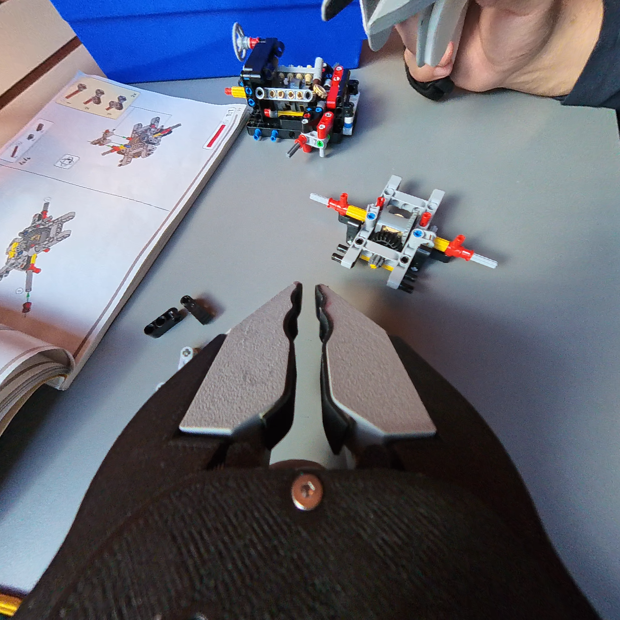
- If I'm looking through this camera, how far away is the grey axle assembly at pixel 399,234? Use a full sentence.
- In this image, the depth of the grey axle assembly at pixel 399,234 is roughly 177 mm.
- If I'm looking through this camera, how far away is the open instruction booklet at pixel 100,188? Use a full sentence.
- In this image, the depth of the open instruction booklet at pixel 100,188 is roughly 216 mm.
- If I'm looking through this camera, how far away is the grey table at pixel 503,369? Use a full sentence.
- In this image, the depth of the grey table at pixel 503,369 is roughly 158 mm.
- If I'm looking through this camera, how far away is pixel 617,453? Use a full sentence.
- In this image, the depth of pixel 617,453 is roughly 139 mm.
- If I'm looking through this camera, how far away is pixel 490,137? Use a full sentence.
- In this image, the depth of pixel 490,137 is roughly 235 mm.
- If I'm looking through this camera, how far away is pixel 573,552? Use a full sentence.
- In this image, the depth of pixel 573,552 is roughly 124 mm.
